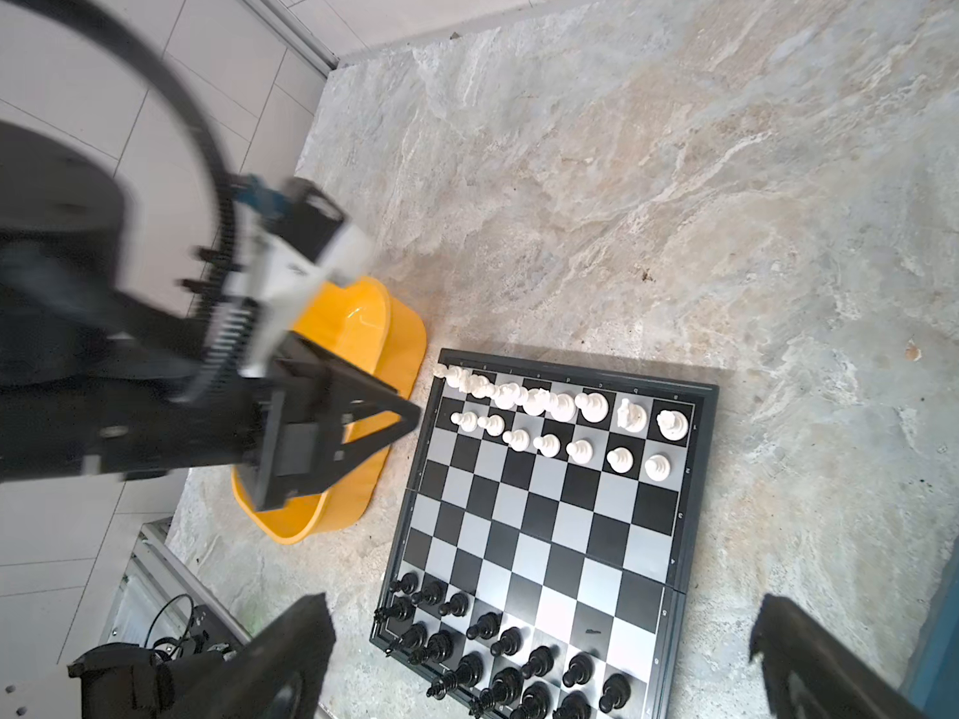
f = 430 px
Looking at the board at 560,541, you'd find the gripper off to the left in this shot.
The gripper lines up with the black chessmen at 616,692 by moving to the right.
In the image, the sideways direction toward the white chessmen at 672,422 for the gripper is right.
The board at 560,541 is the target; the vertical direction the black chessmen at 616,692 needs to travel in the image is up.
Looking at the image, the white chessmen at 672,422 is positioned relative to the board at 560,541 in this vertical direction: up.
